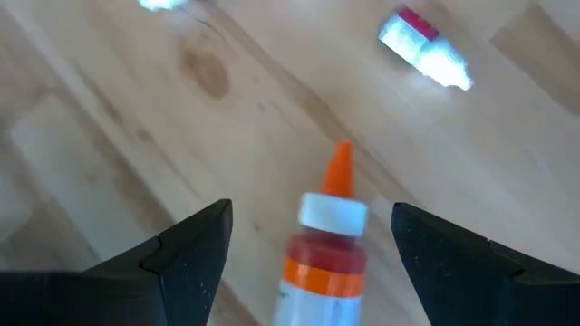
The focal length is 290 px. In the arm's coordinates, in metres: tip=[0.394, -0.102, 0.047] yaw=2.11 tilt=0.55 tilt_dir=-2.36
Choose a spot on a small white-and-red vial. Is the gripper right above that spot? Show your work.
Small white-and-red vial: at (424, 50)
Going straight down, the gripper lands at: (319, 216)
Offset right in the image ≈ 0.049 m
Offset up in the image ≈ 0.076 m
Image right, in the arm's axes = (cos(yaw), sin(yaw)) = (cos(2.11), sin(2.11)) = (-0.513, 0.858)
Image up, in the arm's axes = (-sin(yaw), cos(yaw)) = (-0.858, -0.513)
Move = offset right × image right + offset up × image up = 0.049 × (-0.513, 0.858) + 0.076 × (-0.858, -0.513) = (-0.090, 0.003) m
New position = tip + move = (0.394, -0.102) + (-0.090, 0.003) = (0.304, -0.099) m
Length of the move = √((-0.090)² + 0.003²) = 0.090 m
Lined up (within 0.02 m)? 0.090 ≥ 0.02, so no
